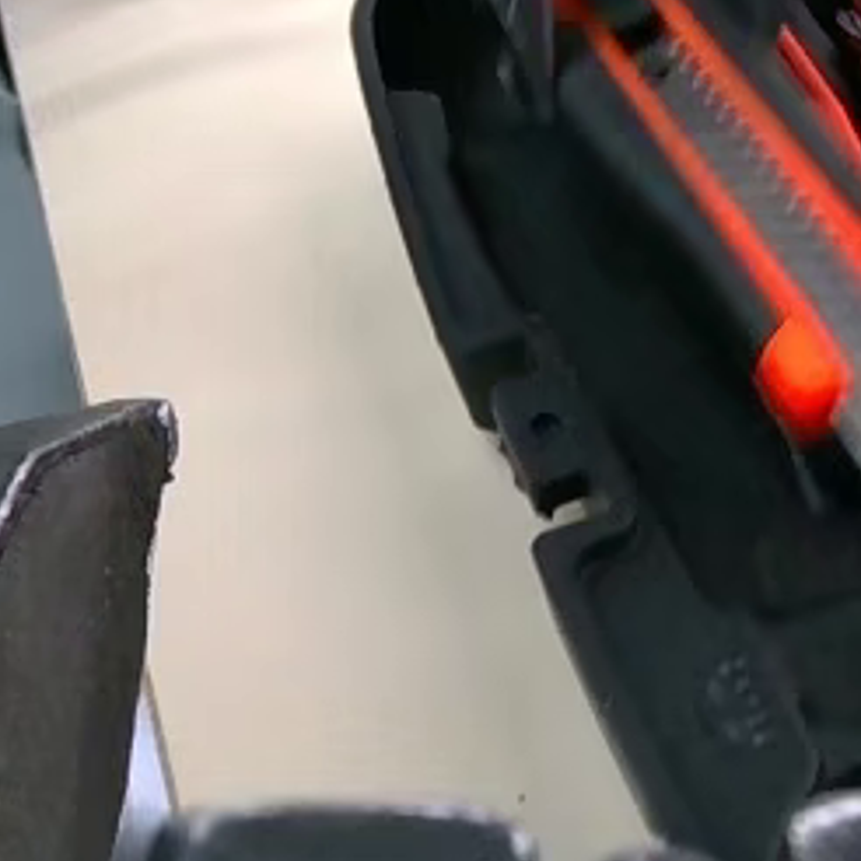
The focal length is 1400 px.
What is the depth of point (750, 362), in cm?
22.4
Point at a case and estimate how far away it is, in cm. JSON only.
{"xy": [785, 642], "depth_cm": 19.9}
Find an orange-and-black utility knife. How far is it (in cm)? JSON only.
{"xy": [715, 124], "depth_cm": 23.0}
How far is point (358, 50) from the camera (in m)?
0.255
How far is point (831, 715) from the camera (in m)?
0.190
